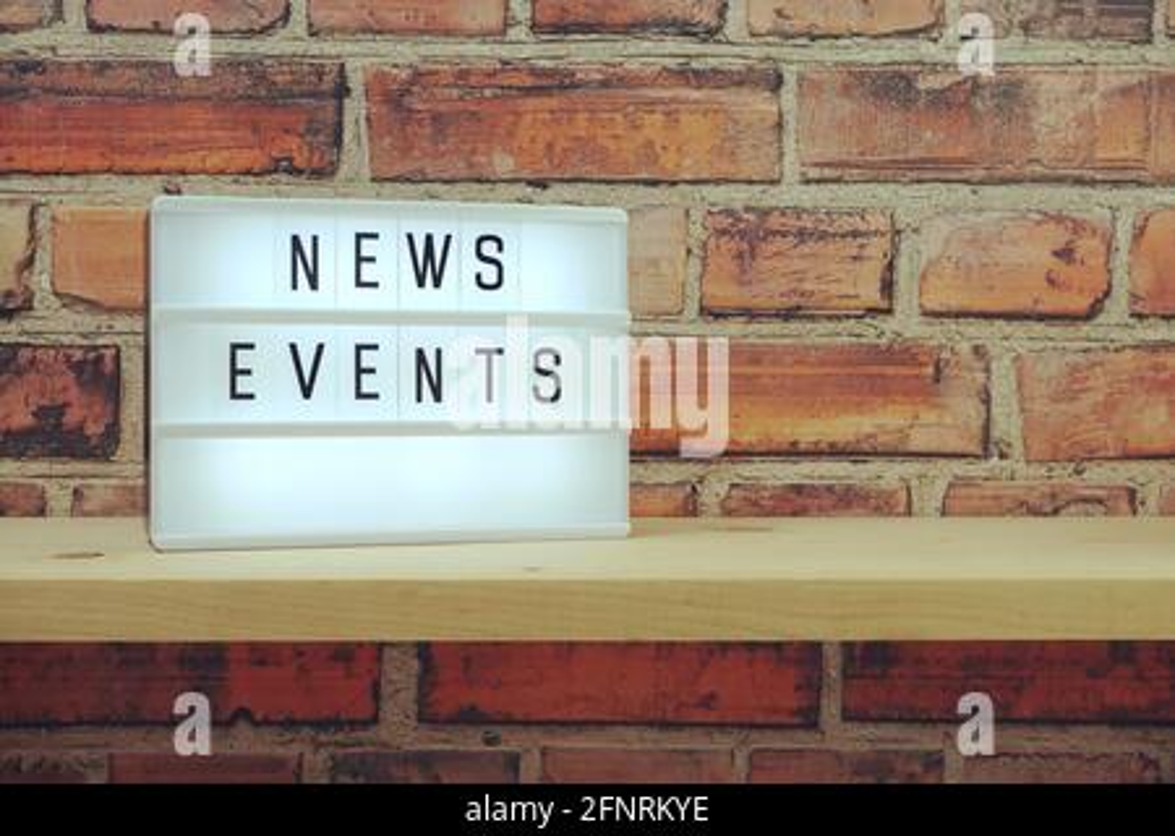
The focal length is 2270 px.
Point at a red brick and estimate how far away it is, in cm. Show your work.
Position in the image: (573, 124)
Edge pixels: (369, 118), (776, 124)
Apparent size = √((776 − 369)² + (124 − 118)²) = 407 px
True size ≈ 25.1 cm
Depth = focal length × true size ÷ apparent size = 2270 × 25.1 ÷ 407 = 140.0 cm
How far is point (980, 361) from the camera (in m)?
1.410
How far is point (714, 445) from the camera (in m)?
1.414
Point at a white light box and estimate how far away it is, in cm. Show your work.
Position in the image: (385, 374)
Edge pixels: (150, 374), (625, 369)
Apparent size = √((625 − 150)² + (374 − 369)²) = 475 px
True size ≈ 25.2 cm
Depth = focal length × true size ÷ apparent size = 2270 × 25.2 ÷ 475 = 120.4 cm
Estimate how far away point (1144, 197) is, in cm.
141.2
